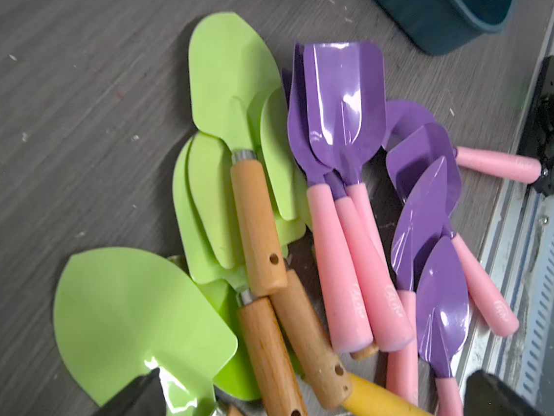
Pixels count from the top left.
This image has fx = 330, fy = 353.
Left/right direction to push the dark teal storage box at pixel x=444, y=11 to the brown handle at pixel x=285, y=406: left.
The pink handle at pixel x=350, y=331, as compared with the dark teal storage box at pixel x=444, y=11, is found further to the left in the image.
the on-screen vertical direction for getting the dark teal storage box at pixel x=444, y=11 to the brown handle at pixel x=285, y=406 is down
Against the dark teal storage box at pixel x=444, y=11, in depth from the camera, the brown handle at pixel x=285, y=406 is closer.
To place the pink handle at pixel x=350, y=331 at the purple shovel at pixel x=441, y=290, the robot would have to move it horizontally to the right in the image.
